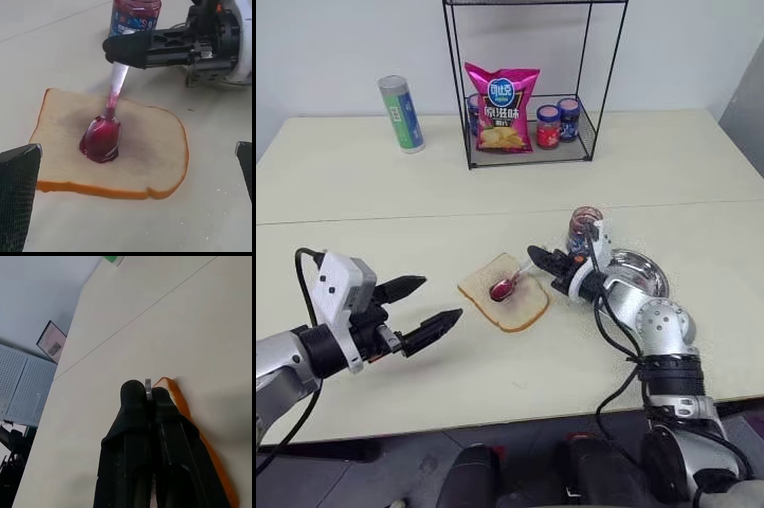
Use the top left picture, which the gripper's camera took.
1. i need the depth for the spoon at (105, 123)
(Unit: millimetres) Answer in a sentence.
Along the camera's viewing axis, the spoon at (105, 123) is 217mm out.
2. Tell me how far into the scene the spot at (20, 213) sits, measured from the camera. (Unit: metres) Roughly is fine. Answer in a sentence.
Relative to the camera, the spot at (20, 213) sits at a depth of 0.08m.
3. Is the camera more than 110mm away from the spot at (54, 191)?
yes
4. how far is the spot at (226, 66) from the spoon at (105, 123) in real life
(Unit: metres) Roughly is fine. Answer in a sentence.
Measured in 3D, the distance from the spoon at (105, 123) to the spot at (226, 66) is 0.12m.
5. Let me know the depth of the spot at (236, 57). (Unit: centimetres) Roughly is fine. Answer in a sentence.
In camera coordinates, the spot at (236, 57) has a depth of 25cm.
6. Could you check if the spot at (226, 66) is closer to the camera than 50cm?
yes
